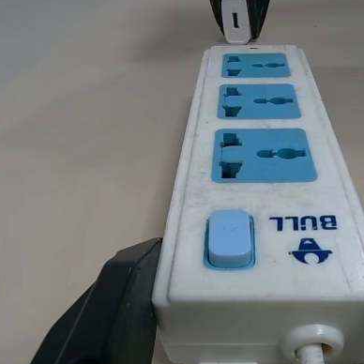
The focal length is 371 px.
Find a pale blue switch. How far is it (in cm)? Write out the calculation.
Pixel: (228, 238)
Edges: (204, 239), (253, 239)
Size in pixels = 253 - 204 = 49 px
Real size: about 1.2 cm
Depth = focal length * real size / size in pixels = 371 * 1.2 / 49 = 9.1 cm
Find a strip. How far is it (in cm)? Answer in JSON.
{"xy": [272, 175], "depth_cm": 11.1}
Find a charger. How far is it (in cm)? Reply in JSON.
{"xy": [238, 21], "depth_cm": 20.9}
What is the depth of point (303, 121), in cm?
13.6
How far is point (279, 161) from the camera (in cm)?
11.7
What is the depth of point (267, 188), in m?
0.106
